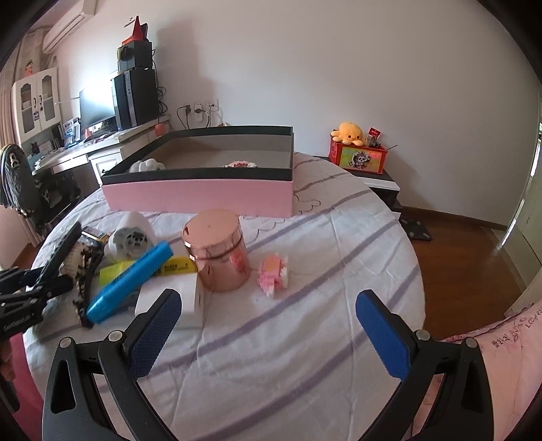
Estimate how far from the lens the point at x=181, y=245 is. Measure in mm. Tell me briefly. The distance between the lens and the point at x=181, y=245 is 204 mm.
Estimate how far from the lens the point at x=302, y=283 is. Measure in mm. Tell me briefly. The distance between the lens and the point at x=302, y=283 is 164 mm.
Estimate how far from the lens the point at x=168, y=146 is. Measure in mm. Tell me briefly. The distance between the lens and the point at x=168, y=146 is 406 mm.
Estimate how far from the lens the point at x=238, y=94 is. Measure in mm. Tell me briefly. The distance between the lens and the point at x=238, y=94 is 1093 mm.
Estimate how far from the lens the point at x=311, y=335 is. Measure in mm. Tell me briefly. The distance between the lens and the point at x=311, y=335 is 129 mm.
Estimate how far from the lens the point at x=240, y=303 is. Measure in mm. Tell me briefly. The distance between the lens and the point at x=240, y=303 is 152 mm.
